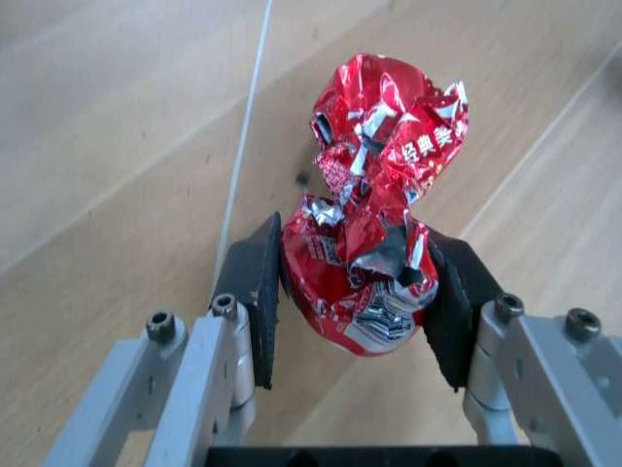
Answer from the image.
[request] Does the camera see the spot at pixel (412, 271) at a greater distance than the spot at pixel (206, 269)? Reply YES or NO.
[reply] NO
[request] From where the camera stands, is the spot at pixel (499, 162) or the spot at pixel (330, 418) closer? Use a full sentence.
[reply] Out of the spot at pixel (499, 162) and the spot at pixel (330, 418), closest to the camera is the spot at pixel (330, 418).
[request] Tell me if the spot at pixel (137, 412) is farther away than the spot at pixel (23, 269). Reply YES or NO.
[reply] NO
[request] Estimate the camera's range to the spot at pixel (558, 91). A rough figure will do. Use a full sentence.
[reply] Along the camera's viewing axis, the spot at pixel (558, 91) is 220 mm out.
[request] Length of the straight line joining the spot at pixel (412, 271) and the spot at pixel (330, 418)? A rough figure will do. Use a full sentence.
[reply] The straight-line distance between the spot at pixel (412, 271) and the spot at pixel (330, 418) is 74 mm.
